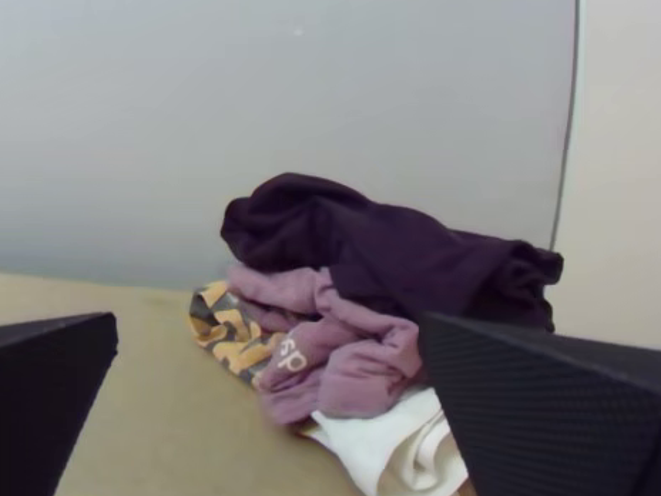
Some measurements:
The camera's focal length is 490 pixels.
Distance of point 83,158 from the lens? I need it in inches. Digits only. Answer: 20.9
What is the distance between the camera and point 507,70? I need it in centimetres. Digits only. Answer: 66.3
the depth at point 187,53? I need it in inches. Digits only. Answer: 21.1
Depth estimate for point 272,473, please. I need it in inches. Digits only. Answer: 11.2
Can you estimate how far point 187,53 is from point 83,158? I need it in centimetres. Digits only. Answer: 18.1
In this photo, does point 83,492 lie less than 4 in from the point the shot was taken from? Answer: no
